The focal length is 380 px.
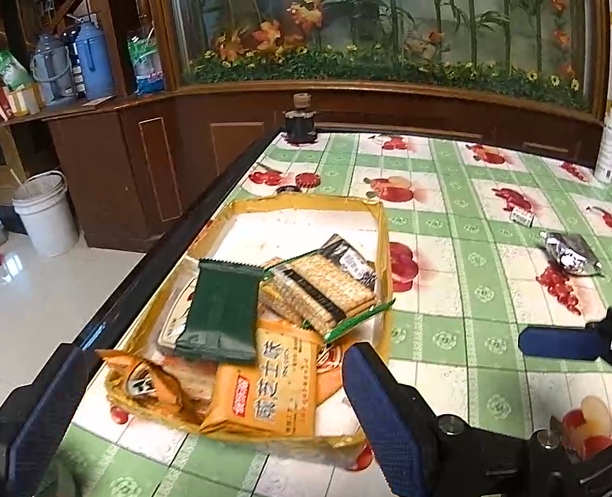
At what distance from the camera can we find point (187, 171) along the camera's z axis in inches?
62.12

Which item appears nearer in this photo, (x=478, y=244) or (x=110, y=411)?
(x=110, y=411)

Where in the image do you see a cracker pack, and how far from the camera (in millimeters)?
(322, 287), 287 millimeters

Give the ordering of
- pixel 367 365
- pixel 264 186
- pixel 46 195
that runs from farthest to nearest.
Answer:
pixel 46 195 → pixel 264 186 → pixel 367 365

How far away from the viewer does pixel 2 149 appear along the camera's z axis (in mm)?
1539

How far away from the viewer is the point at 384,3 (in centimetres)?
116.5

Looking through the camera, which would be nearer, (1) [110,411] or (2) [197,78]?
(1) [110,411]

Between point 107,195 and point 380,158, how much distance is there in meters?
1.341

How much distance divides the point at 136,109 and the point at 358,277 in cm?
135.5

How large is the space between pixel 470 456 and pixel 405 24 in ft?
4.814

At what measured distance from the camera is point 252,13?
1.228m

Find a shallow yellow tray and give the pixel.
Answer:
[380,235]

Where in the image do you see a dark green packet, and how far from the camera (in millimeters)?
[223, 312], 247 millimeters

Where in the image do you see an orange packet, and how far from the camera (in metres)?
(282,386), 0.236 metres

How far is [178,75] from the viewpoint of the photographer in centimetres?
137.0

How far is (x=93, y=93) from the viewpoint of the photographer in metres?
1.371

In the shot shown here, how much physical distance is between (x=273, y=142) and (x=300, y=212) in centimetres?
30.7

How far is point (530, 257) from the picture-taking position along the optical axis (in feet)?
1.348

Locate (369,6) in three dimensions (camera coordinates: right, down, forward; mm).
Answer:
(284, -866, 1175)

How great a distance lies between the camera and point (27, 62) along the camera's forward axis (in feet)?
4.722

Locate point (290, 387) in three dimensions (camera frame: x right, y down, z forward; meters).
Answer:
(-0.007, 0.091, 0.238)
